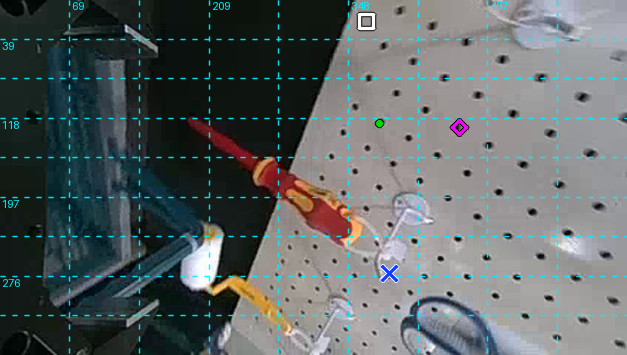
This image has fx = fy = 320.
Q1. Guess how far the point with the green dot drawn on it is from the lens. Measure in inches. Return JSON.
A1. {"answer_in": 11.5}

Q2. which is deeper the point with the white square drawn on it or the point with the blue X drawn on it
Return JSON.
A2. {"answer": "point with the blue X drawn on it"}

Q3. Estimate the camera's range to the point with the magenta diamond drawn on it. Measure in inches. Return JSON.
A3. {"answer_in": 10.4}

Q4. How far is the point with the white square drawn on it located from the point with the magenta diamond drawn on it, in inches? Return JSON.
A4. {"answer_in": 4.6}

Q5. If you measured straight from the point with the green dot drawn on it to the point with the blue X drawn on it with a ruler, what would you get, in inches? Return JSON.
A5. {"answer_in": 6.3}

